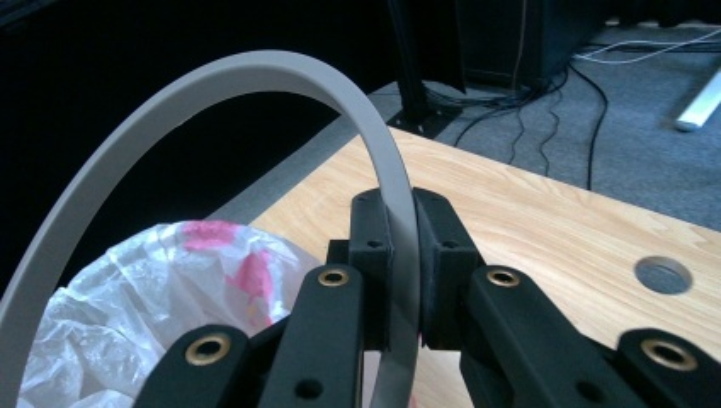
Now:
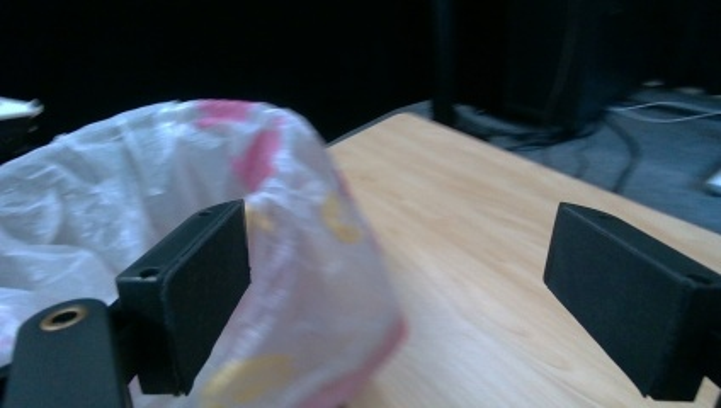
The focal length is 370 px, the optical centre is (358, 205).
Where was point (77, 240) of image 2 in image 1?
[101, 383]
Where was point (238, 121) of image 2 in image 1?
[226, 244]
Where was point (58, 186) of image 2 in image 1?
[70, 337]
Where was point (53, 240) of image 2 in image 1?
[80, 394]
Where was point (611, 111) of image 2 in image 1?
[577, 58]
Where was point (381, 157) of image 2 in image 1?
[362, 179]
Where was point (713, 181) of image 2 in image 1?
[681, 117]
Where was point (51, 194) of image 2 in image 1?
[67, 346]
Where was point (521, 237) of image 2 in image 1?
[506, 249]
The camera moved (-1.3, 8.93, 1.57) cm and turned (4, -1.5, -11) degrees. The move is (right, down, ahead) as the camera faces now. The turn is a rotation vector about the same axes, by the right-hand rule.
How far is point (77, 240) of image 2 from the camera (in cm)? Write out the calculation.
In image 1: (101, 383)
Lens distortion: small
With the camera's turn undone = (101, 383) rotated by (-4, 1.5, 11) degrees = (75, 359)
Shift in y = 359 − 240 = 119 px
Pixels from centre = 359 − 205 = 154 px
Depth = (focal length × move down − pixels from centre × move ahead) / shift = (370 × 8.93 − 154 × 1.57) / 119 = (3304.1 − 241.78) / 119 = 3062.32 / 119 = 25.7 cm
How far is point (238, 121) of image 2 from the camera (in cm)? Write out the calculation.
In image 1: (226, 244)
Lens distortion: small
With the camera's turn undone = (226, 244) rotated by (-4, 1.5, 11) degrees = (228, 245)
Shift in y = 245 − 121 = 124 px
Pixels from centre = 245 − 205 = 40 px
Depth = (focal length × move down − pixels from centre × move ahead) / shift = (370 × 8.93 − 40 × 1.57) / 124 = (3304.1 − 62.8) / 124 = 3241.3 / 124 = 26.1 cm
